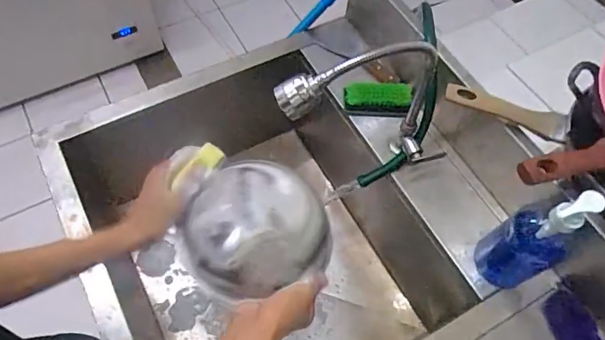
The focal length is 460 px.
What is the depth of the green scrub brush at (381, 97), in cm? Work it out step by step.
Edge pixels: (343, 95), (412, 98)
Actual size parallel to the image plane ≈ 13.4 cm
Apparent size = √((412 − 343)² + (98 − 95)²) = 69 px
Distance = focal length × actual size / apparent size = 460 × 13.4 / 69 = 89.3 cm
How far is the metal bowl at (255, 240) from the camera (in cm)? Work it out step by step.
Edge pixels: (177, 231), (331, 231)
Actual size parallel to the image plane ≈ 17.8 cm
Apparent size = 331 − 177 = 154 px
Distance = focal length × actual size / apparent size = 460 × 17.8 / 154 = 53.2 cm
